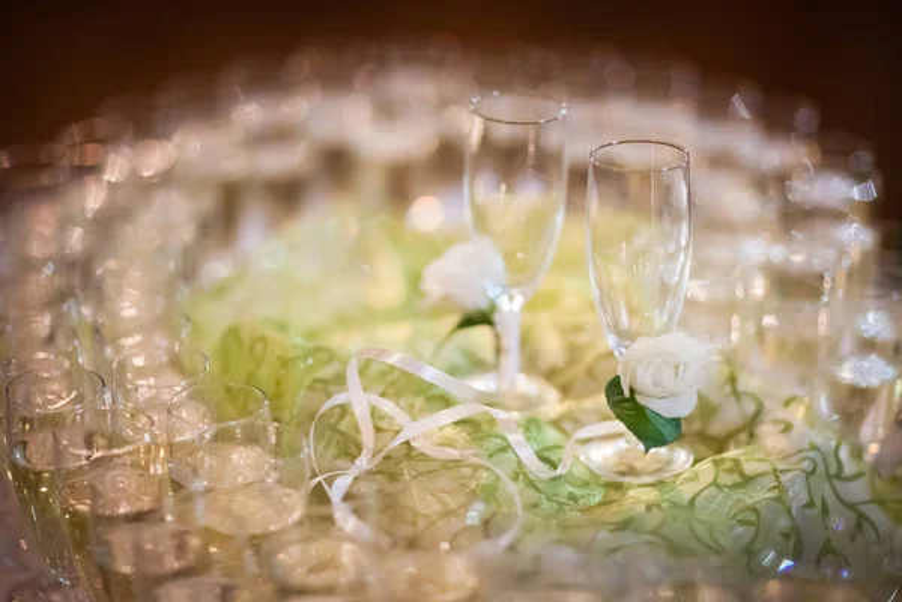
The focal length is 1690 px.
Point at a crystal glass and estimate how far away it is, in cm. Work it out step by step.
Location: (638, 273)
Opposite edges: (635, 480), (641, 140)
Apparent size = sqrt((641 - 635)^2 + (480 - 140)^2) = 340 px
Real size: about 18.7 cm
Distance = focal length * real size / apparent size = 1690 * 18.7 / 340 = 93.0 cm
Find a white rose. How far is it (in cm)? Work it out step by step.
Location: (666, 372)
Opposite edges: (621, 383), (716, 360)
Apparent size = sqrt((716 - 621)^2 + (383 - 360)^2) = 98 px
Real size: about 5.2 cm
Distance = focal length * real size / apparent size = 1690 * 5.2 / 98 = 89.7 cm
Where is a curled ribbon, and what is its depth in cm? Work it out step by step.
Location: (436, 452)
Opposite edges: (310, 431), (623, 431)
Apparent size = 623 - 310 = 313 px
Real size: about 17.1 cm
Distance = focal length * real size / apparent size = 1690 * 17.1 / 313 = 92.3 cm
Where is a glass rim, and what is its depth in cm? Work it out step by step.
Location: (639, 142)
Opposite edges: (590, 155), (687, 157)
Apparent size = sqrt((687 - 590)^2 + (157 - 155)^2) = 97 px
Real size: about 5.4 cm
Distance = focal length * real size / apparent size = 1690 * 5.4 / 97 = 94.1 cm
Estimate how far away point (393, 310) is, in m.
1.177
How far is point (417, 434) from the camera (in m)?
0.916
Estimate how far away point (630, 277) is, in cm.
92.7
